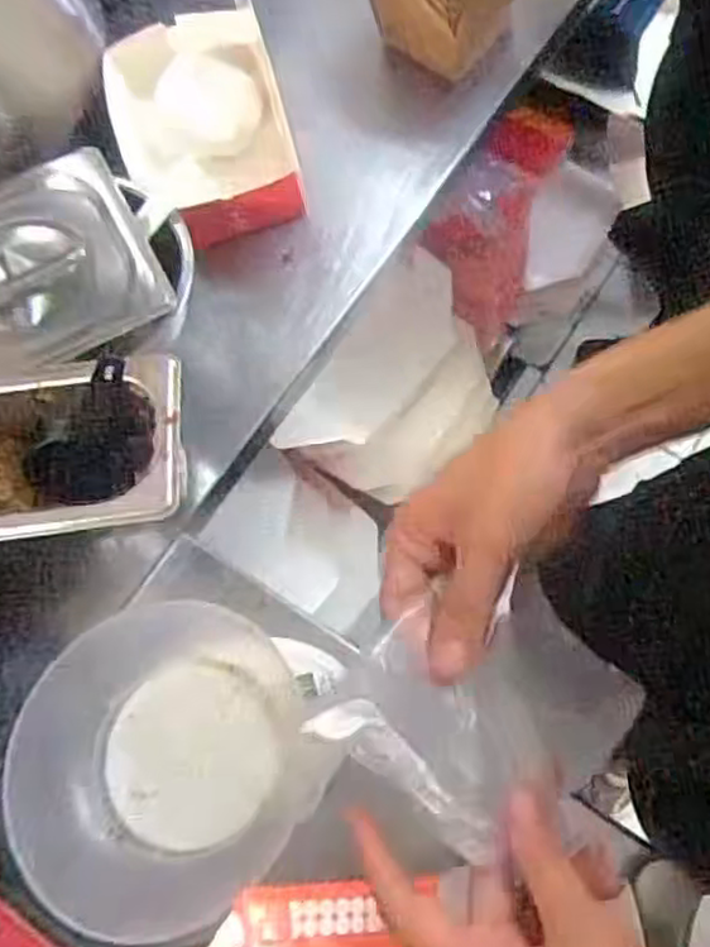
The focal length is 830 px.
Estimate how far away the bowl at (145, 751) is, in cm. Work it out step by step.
Opposite edges: (165, 601), (165, 945)
True span: about 19.9 cm
Span in the image = 945 - 601 = 344 px
Distance from the camera = focal length * true span / span in the image = 830 * 19.9 / 344 = 48.0 cm
